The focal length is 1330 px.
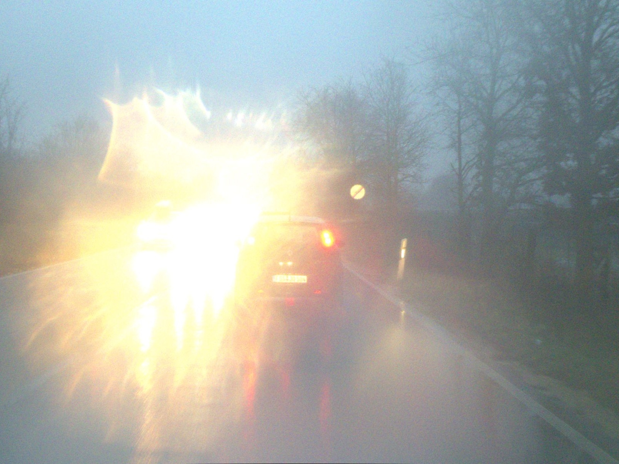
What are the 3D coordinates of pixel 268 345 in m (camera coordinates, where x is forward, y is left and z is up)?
(19.14, 0.59, -1.63)

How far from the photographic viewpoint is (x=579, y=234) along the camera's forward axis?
28.6 m

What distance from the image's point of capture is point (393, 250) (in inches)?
1147

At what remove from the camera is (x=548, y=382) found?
12363 mm

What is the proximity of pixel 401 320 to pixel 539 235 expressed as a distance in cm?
780

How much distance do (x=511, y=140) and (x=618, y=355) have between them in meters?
22.5

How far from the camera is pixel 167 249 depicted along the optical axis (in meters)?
50.1

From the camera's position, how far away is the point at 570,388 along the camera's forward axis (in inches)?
468

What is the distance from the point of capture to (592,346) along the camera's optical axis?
15.4 metres

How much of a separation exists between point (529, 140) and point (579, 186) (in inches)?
314

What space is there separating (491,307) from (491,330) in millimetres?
2234

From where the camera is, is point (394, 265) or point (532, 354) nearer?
point (532, 354)

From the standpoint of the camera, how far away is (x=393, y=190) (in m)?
52.3

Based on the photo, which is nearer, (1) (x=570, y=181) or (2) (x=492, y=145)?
(1) (x=570, y=181)

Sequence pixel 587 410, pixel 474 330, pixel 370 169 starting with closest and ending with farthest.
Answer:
pixel 587 410, pixel 474 330, pixel 370 169

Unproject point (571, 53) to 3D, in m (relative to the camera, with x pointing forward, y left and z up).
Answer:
(28.00, -5.53, 3.74)

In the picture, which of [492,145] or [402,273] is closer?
[402,273]

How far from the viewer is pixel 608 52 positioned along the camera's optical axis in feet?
90.8

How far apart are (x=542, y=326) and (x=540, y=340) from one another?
2.37 m

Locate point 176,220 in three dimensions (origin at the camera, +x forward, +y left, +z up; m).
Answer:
(50.08, 5.04, 0.43)

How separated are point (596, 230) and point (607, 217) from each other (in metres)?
0.35

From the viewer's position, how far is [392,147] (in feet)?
171

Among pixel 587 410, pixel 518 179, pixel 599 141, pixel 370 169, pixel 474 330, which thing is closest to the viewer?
pixel 587 410
